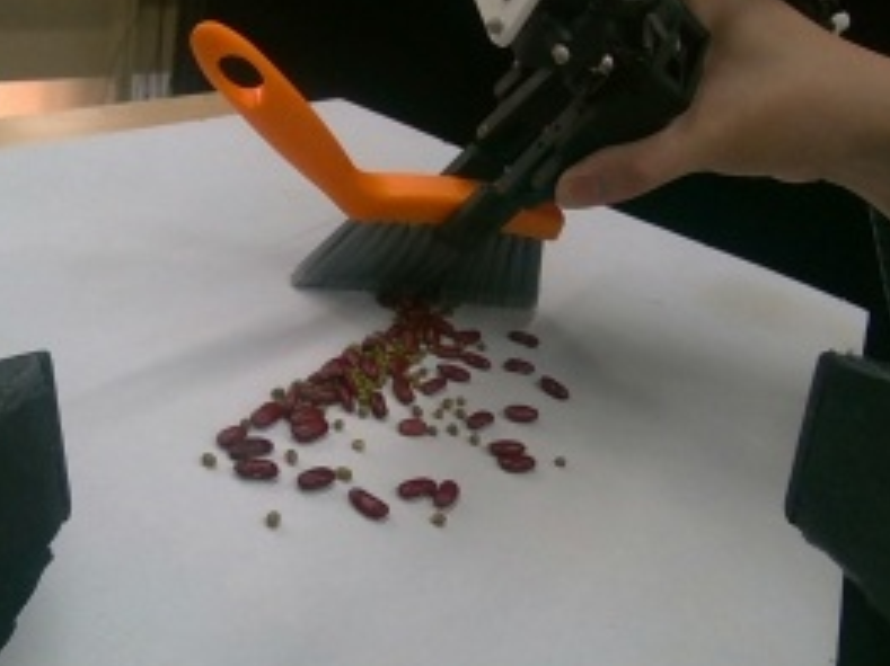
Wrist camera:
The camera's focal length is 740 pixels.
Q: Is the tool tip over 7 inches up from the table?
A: no
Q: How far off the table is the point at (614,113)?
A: 5.1 inches
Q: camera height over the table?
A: 7.2 inches
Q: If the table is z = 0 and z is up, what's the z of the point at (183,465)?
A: 0.0 inches
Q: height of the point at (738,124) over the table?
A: 5.3 inches
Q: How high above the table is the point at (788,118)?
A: 5.6 inches
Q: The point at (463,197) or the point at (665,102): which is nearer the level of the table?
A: the point at (463,197)
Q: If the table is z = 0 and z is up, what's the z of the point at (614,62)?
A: 5.8 inches
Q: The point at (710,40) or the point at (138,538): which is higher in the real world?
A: the point at (710,40)
